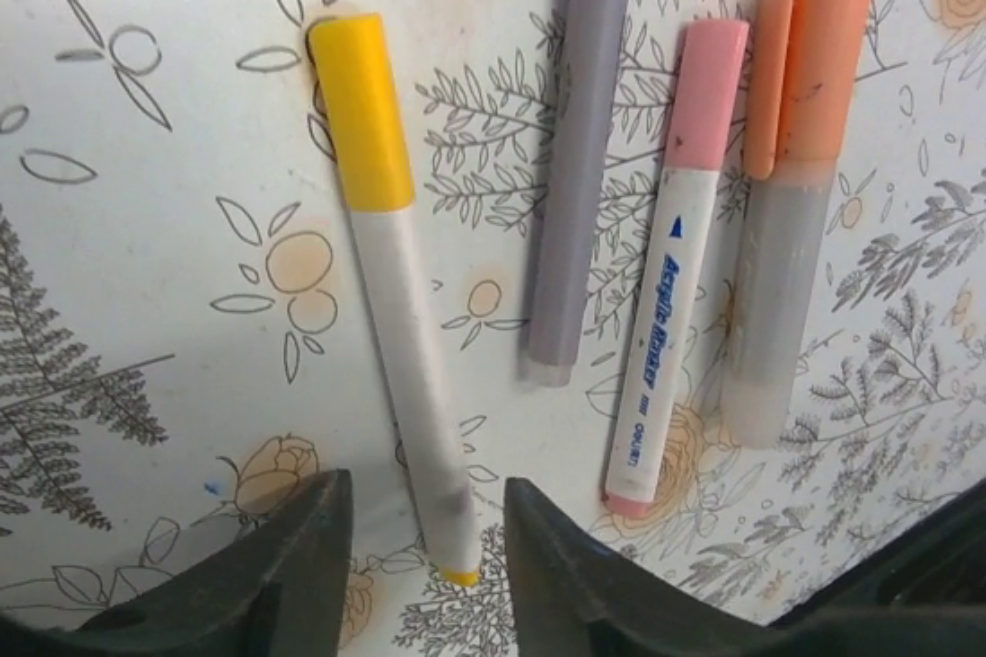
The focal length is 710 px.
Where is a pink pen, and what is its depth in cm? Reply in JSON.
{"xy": [715, 42], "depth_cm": 14.8}
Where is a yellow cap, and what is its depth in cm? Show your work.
Position in the image: (347, 45)
Opposite edges: (343, 18), (382, 211)
Apparent size = √((382 - 343)² + (211 - 18)²) = 197 px
True size ≈ 3.1 cm
Depth = focal length · true size / apparent size = 710 · 3.1 / 197 = 11.2 cm
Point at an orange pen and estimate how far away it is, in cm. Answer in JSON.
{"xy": [814, 13], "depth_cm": 14.8}
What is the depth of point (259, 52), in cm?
11.2
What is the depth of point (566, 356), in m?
0.159
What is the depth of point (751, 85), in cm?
16.2
